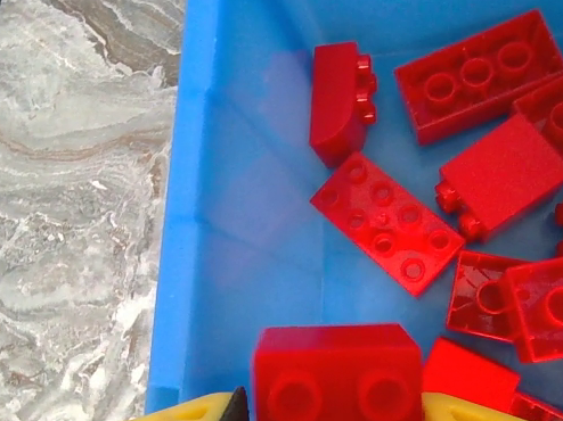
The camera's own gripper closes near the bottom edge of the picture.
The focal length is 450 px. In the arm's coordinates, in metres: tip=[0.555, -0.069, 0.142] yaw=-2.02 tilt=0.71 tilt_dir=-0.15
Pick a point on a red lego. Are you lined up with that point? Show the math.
Red lego: pixel (336, 388)
Going straight down, the gripper lands at: (327, 417)
Gap right in the picture ≈ 0.005 m
Gap up in the picture ≈ 0.007 m
Picture right, in the arm's axes = (cos(yaw), sin(yaw)) = (cos(-2.02), sin(-2.02)) = (-0.434, -0.901)
Picture up, in the arm's axes = (-sin(yaw), cos(yaw)) = (0.901, -0.434)
Move = gap right × picture right + gap up × picture up = 0.005 × (-0.434, -0.901) + 0.007 × (0.901, -0.434) = (0.004, -0.008) m
Target = tip + move = (0.555, -0.069) + (0.004, -0.008) = (0.559, -0.077) m
Length of the move = √(0.004² + (-0.008)²) = 0.009 m
Lined up (within 0.02 m)? 0.009 < 0.02, so yes
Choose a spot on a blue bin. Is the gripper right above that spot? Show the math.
Blue bin: pixel (253, 259)
Going straight down, the gripper lands at: (327, 417)
Gap right in the picture ≈ -0.033 m
Gap up in the picture ≈ 0.043 m
Picture right, in the arm's axes = (cos(yaw), sin(yaw)) = (cos(-2.02), sin(-2.02)) = (-0.434, -0.901)
Picture up, in the arm's axes = (-sin(yaw), cos(yaw)) = (0.901, -0.434)
Move = gap right × picture right + gap up × picture up = -0.033 × (-0.434, -0.901) + 0.043 × (0.901, -0.434) = (0.053, 0.011) m
Target = tip + move = (0.555, -0.069) + (0.053, 0.011) = (0.608, -0.058) m
Length of the move = √(0.053² + 0.011²) = 0.054 m
Lined up (within 0.02 m)? 0.054 ≥ 0.02, so no
